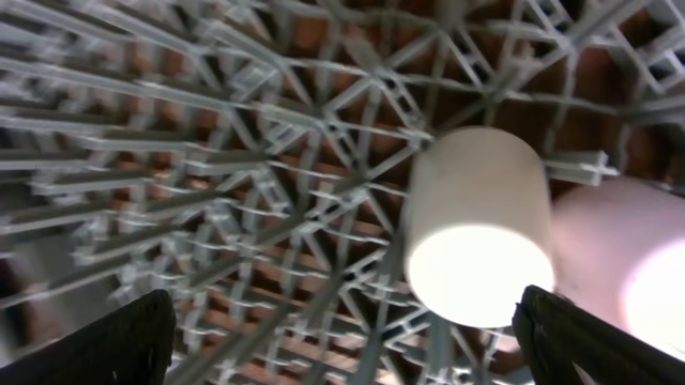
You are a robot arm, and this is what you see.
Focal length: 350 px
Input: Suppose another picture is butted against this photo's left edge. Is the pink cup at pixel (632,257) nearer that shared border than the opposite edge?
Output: no
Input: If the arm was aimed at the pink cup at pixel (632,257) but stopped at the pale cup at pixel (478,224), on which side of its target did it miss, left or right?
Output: left
